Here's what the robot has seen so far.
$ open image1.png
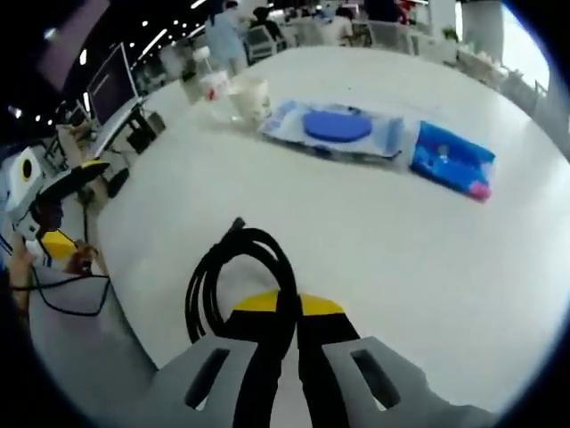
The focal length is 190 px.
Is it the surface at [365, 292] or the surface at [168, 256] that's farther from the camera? the surface at [168, 256]
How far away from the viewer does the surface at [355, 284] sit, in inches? roughly 5.9 inches
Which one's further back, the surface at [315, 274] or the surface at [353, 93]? the surface at [353, 93]
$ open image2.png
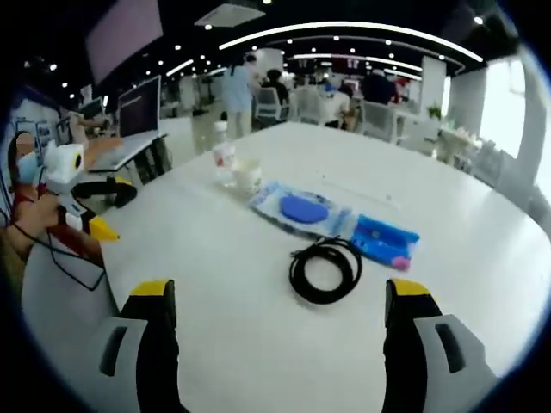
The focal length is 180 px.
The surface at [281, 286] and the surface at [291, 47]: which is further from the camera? the surface at [291, 47]
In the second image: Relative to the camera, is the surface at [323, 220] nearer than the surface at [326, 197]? yes
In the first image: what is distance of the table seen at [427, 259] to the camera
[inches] roughly 5.6 inches
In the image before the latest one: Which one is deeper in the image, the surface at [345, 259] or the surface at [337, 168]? the surface at [337, 168]
